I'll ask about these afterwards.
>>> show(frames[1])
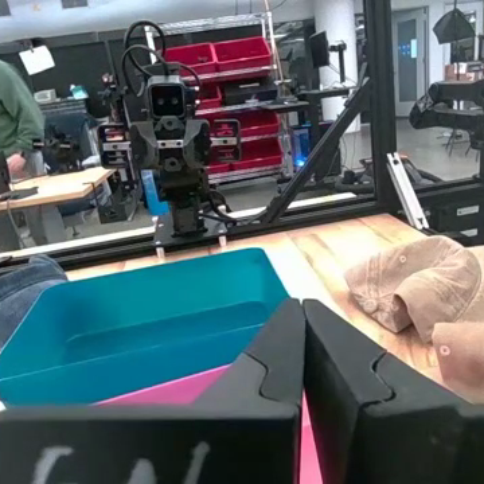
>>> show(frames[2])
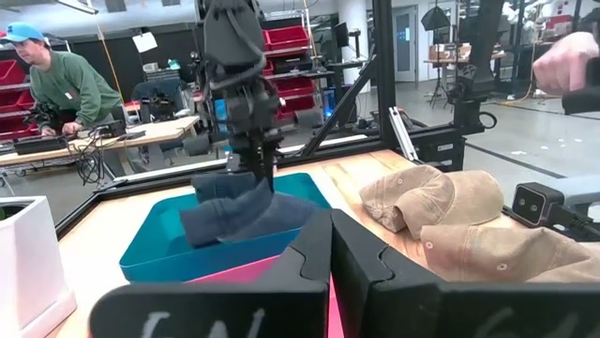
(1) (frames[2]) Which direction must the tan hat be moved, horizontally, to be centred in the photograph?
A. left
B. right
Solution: A.
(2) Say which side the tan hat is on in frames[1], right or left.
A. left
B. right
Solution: B.
